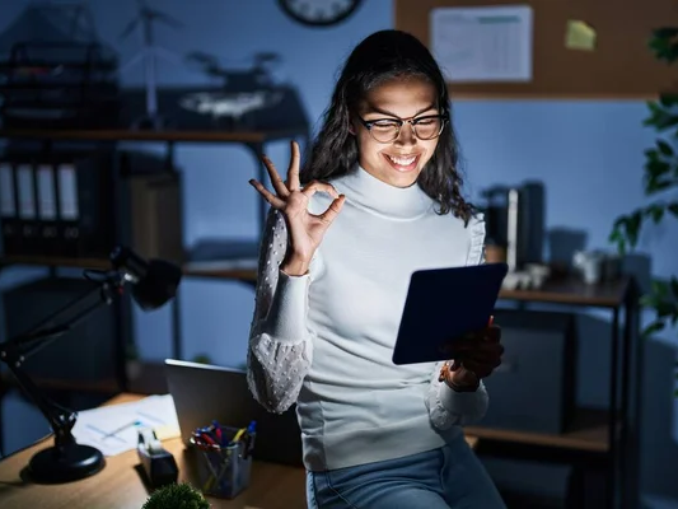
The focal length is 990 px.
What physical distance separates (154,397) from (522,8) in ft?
5.22

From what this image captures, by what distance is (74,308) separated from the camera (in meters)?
1.91

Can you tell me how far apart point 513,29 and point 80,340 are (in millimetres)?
1677

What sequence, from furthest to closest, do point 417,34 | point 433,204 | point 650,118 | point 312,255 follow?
1. point 417,34
2. point 650,118
3. point 433,204
4. point 312,255

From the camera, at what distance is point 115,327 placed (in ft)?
10.7

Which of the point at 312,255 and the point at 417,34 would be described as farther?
the point at 417,34

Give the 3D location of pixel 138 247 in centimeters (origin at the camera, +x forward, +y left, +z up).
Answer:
(309, 63, 2)

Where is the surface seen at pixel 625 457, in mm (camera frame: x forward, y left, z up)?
(2977, -864, -612)

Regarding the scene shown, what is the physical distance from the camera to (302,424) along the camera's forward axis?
178 centimetres

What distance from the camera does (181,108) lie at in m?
3.36

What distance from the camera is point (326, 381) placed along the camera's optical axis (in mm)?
1738

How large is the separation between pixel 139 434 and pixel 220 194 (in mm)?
1584

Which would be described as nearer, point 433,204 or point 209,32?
point 433,204

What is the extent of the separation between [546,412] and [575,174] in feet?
2.41

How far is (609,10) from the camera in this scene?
2858 millimetres

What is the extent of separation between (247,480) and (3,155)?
1816 millimetres

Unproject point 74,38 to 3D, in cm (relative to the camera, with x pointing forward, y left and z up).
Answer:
(341, 91, 74)

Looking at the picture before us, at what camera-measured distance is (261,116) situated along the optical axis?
3.28 m

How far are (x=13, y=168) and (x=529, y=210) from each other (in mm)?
1625

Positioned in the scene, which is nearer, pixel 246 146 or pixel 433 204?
pixel 433 204

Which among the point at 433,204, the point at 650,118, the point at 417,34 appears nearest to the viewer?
the point at 433,204

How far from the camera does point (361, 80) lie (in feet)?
5.58

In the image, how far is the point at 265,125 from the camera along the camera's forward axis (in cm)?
325
